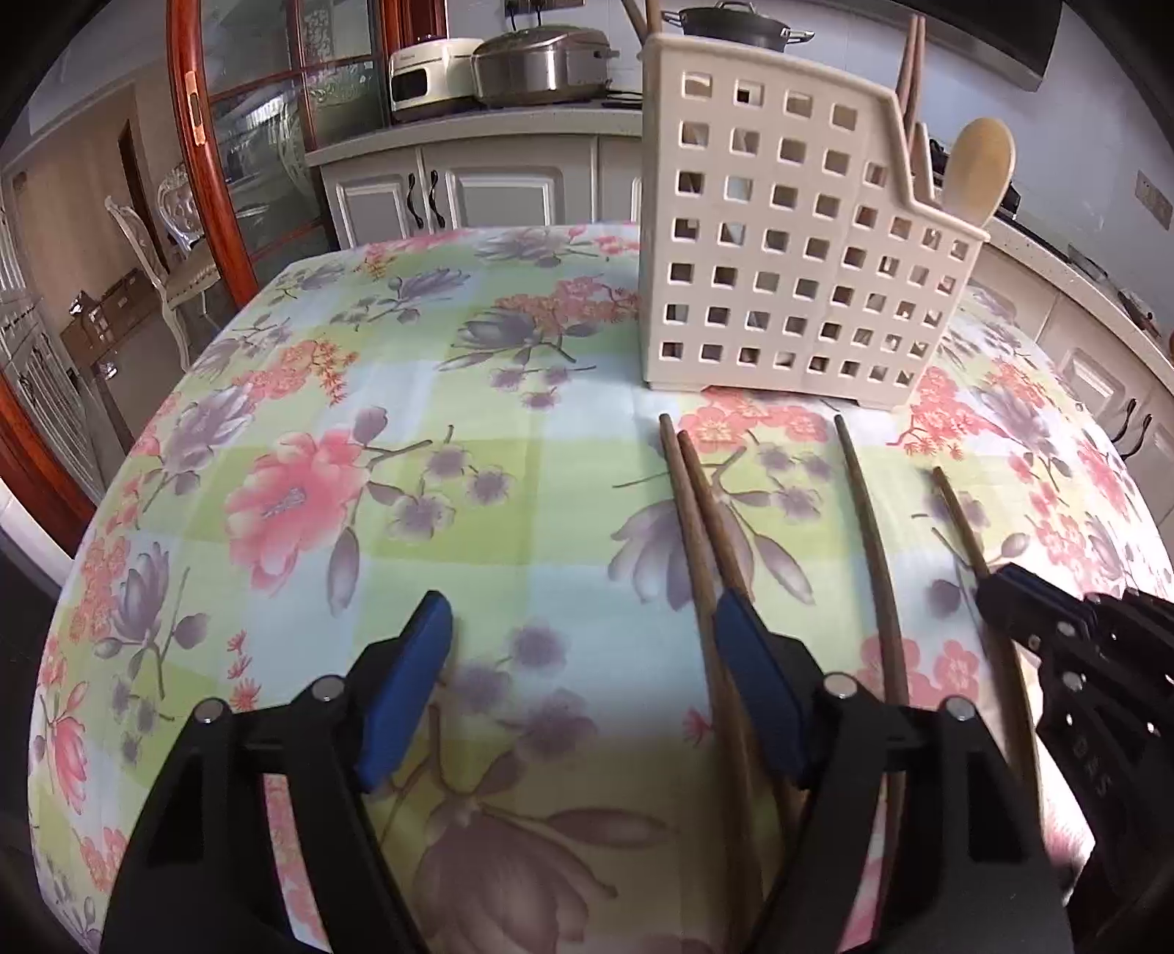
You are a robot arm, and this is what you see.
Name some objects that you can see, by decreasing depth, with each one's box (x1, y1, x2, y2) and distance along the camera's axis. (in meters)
1. white kitchen cabinet: [324, 148, 430, 248], 0.787 m
2. white kitchen cabinet: [422, 135, 597, 228], 0.643 m
3. white kitchen cabinet: [599, 136, 643, 222], 0.557 m
4. beige plastic utensil holder: [640, 33, 988, 408], 0.137 m
5. brown wooden chopstick: [834, 415, 909, 912], 0.120 m
6. brown wooden chopstick: [659, 415, 762, 951], 0.111 m
7. brown wooden chopstick: [677, 431, 806, 865], 0.092 m

